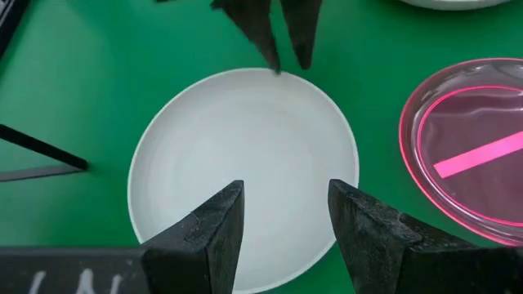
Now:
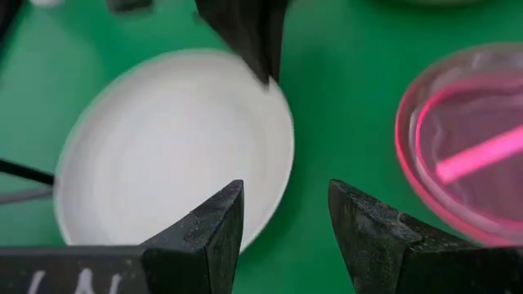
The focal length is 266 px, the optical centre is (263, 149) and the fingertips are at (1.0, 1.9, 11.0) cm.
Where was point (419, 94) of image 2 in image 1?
[423, 97]
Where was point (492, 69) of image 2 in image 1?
[492, 79]
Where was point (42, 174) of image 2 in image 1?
[71, 156]
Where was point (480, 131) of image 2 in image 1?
[476, 135]
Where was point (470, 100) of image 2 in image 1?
[470, 105]
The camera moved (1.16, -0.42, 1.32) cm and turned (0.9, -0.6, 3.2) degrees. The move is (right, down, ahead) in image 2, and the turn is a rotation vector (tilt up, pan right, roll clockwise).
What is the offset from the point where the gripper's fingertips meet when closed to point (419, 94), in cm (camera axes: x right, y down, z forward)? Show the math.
Same point in image 1: (423, 97)
Lens distortion: small
With the camera's turn undone = (423, 97) rotated by (-0.9, 0.6, -3.2) degrees = (423, 92)
Shift in x = 423 - 419 = 4 px, too small to triangulate
Depth by eye ~ 22.3 cm
Right of the camera ~ 13.2 cm
Down from the camera ~ -4.7 cm
Offset = (right, down, depth) - fingertips = (13.2, -4.7, 22.3) - (1.0, 1.9, 11.0) = (12.2, -6.6, 11.3) cm
Would the fingertips close on that exact spot? no
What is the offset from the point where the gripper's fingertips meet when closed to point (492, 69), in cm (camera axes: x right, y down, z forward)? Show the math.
Same point in image 1: (492, 79)
Lens distortion: small
With the camera's turn undone = (492, 79) rotated by (-0.9, 0.6, -3.2) degrees = (492, 70)
Shift in y = 70 - 69 = 1 px, too small to triangulate
Depth by eye ~ 21.6 cm
Right of the camera ~ 18.9 cm
Down from the camera ~ -6.6 cm
Offset = (right, down, depth) - fingertips = (18.9, -6.6, 21.6) - (1.0, 1.9, 11.0) = (17.9, -8.5, 10.6) cm
Would the fingertips close on that exact spot? no
